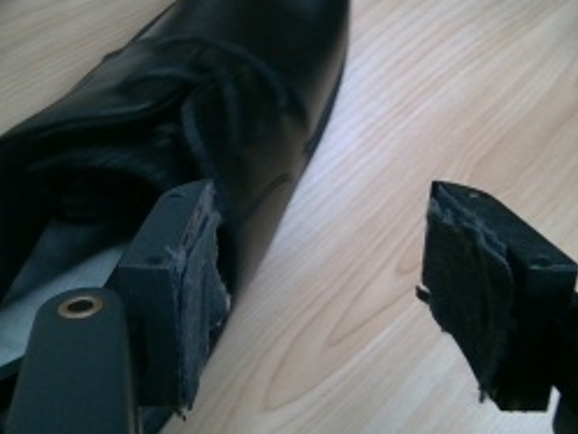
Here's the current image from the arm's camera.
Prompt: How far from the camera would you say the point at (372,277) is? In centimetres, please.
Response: 24.0

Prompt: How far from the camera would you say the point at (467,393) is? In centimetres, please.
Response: 23.1

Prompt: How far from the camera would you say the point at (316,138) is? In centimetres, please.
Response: 24.8

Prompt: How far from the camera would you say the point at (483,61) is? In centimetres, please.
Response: 30.8

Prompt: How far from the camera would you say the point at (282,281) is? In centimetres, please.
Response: 22.8

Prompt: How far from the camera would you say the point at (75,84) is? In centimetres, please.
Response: 23.8

